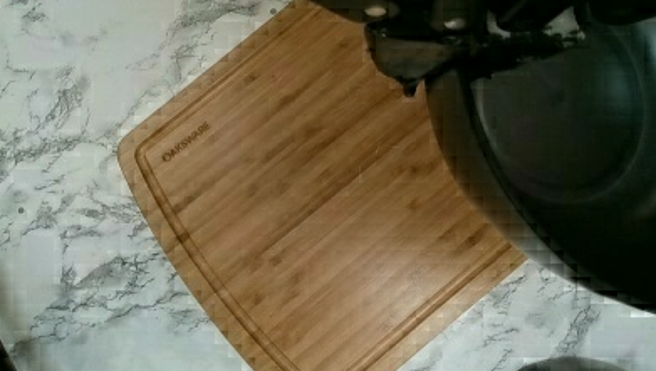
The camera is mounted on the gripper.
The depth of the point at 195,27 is 47.9 cm.
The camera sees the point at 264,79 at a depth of 46.0 cm.
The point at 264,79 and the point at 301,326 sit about 21.5 cm from each other.
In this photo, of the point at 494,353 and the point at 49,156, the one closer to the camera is the point at 494,353.
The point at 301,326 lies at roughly 42.4 cm from the camera.
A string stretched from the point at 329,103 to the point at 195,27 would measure 14.7 cm.
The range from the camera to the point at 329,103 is 45.0 cm.
